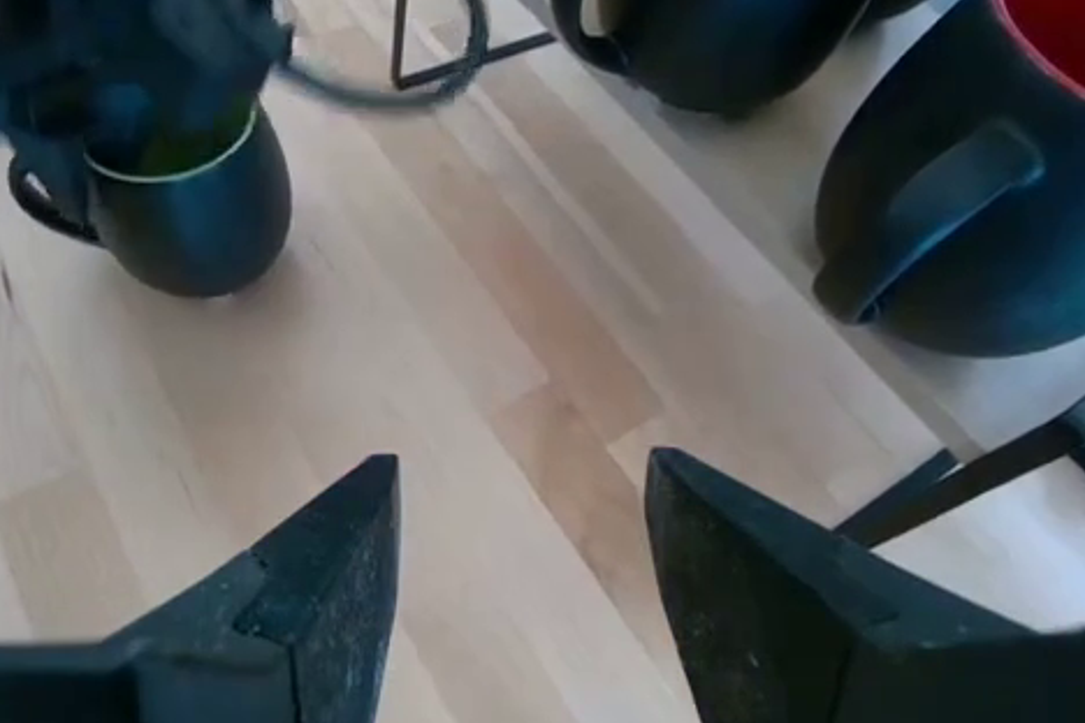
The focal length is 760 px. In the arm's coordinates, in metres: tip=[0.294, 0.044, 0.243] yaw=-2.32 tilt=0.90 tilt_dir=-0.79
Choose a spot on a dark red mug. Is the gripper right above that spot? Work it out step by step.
Dark red mug: at (1007, 200)
Where the gripper would land: (447, 704)
Error right in the picture ≈ 0.139 m
Error up in the picture ≈ 0.099 m
Picture right, in the arm's axes = (cos(yaw), sin(yaw)) = (cos(-2.32), sin(-2.32)) = (-0.681, -0.732)
Picture up, in the arm's axes = (-sin(yaw), cos(yaw)) = (0.732, -0.681)
Move = error right · picture right + error up · picture up = 0.139 · (-0.681, -0.732) + 0.099 · (0.732, -0.681) = (-0.022, -0.169) m
Goal = tip + move = (0.294, 0.044) + (-0.022, -0.169) = (0.272, -0.125) m
Length of the move = √((-0.022)² + (-0.169)²) = 0.170 m
Lined up (within 0.02 m)? 0.170 ≥ 0.02, so no
